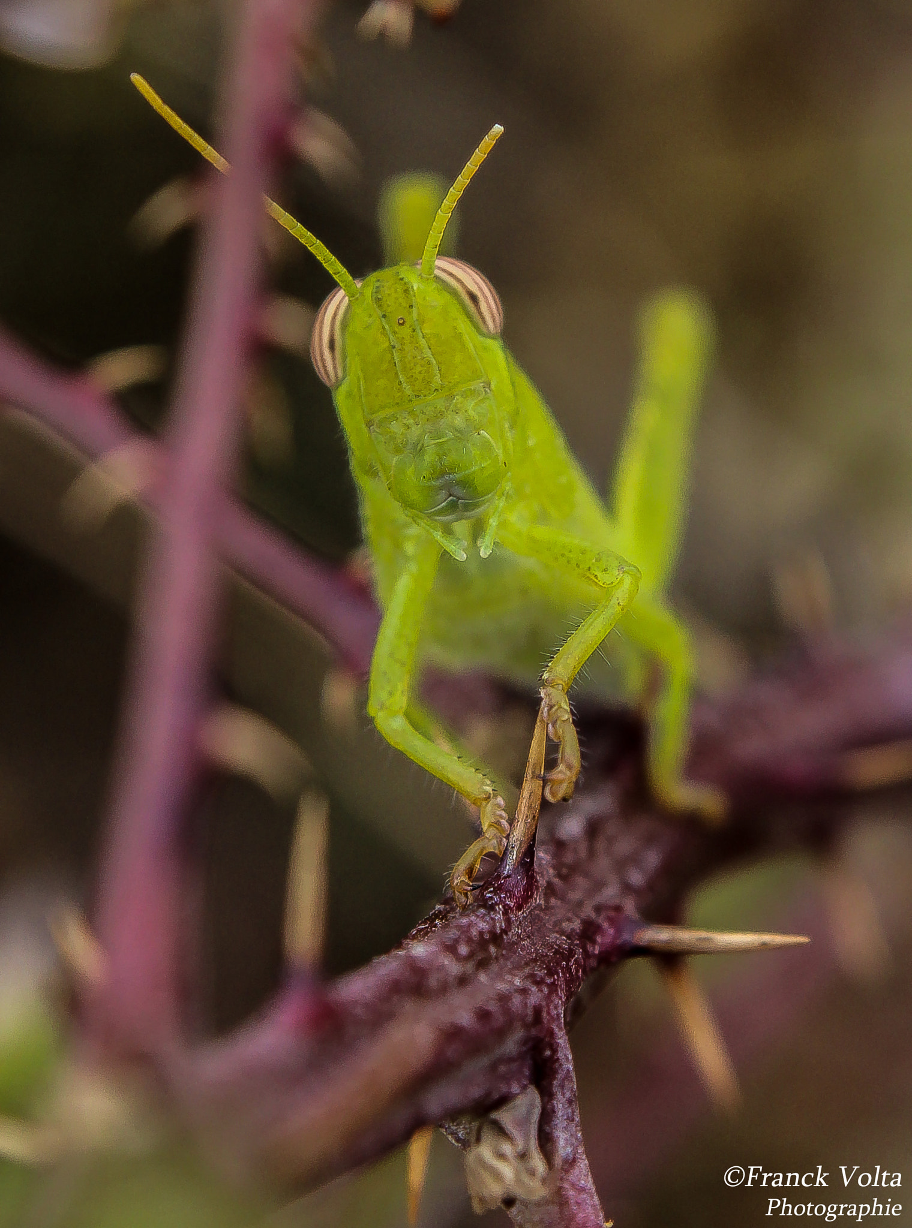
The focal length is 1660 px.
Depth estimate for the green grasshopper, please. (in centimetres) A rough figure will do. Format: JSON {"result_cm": 5}
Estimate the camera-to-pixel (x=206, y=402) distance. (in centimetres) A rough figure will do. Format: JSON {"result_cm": 5}
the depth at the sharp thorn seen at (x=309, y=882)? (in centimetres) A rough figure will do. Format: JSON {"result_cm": 4}
